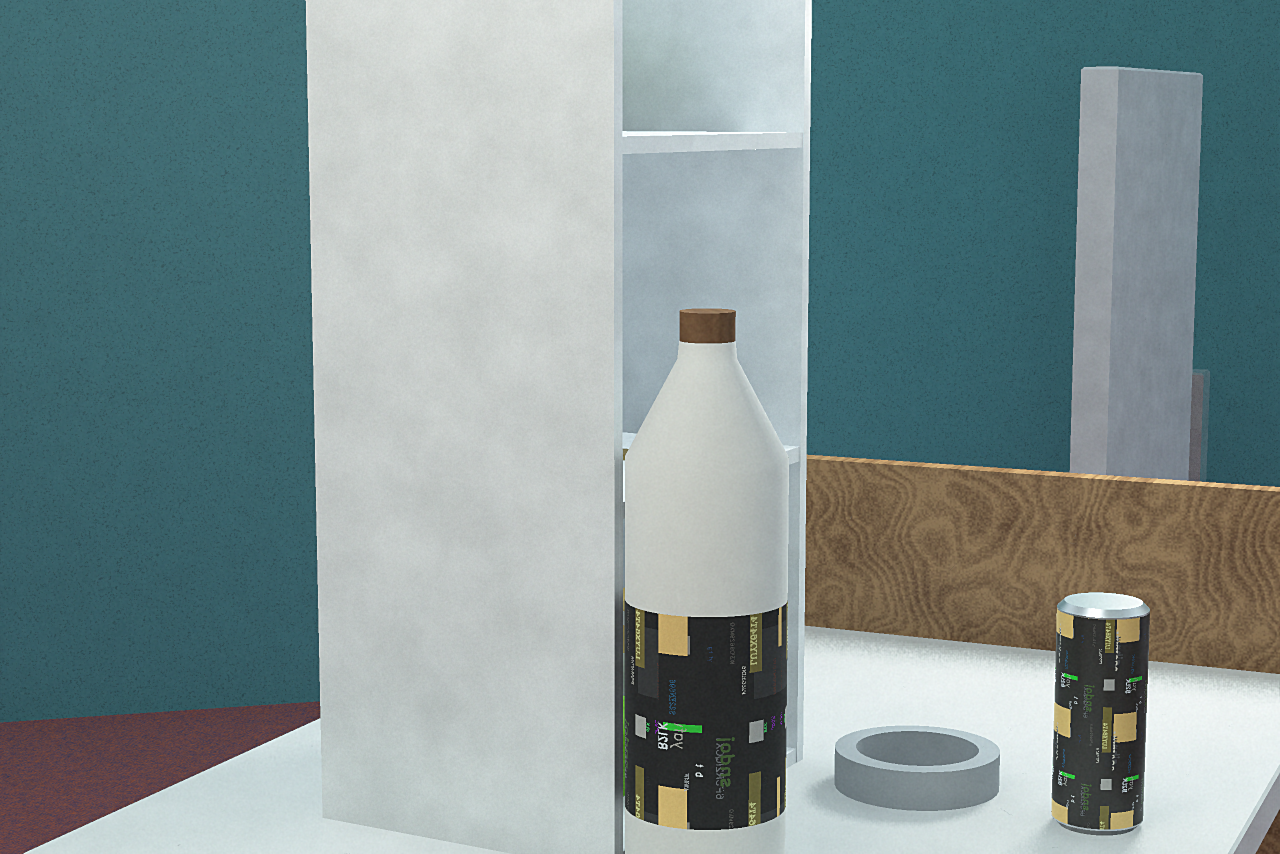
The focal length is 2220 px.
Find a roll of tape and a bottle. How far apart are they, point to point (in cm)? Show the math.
Roll of tape: pixel (917, 783), depth ~ 132.9 cm
Bottle: pixel (706, 609), depth ~ 115.5 cm
Offset across the image ~ 17.7 cm
Depth offset = 132.9 - 115.5 = 17.4 cm
Distance = sqrt(offset across the image**2 + depth offset**2) = sqrt(17.7**2 + 17.4**2) = 24.8 cm
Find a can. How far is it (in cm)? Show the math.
Position in the image: (1100, 713)
Edge pixels: (1097, 834), (1103, 593)
Span in the image = sqrt((1103 - 1097)**2 + (834 - 593)**2) = 241 px
Physical span ~ 13.9 cm
Depth = focal length * physical span / span in the image = 2220 * 13.9 / 241 = 128.0 cm
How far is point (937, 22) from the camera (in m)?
4.247
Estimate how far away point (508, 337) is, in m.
1.213
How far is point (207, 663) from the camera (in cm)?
406.2
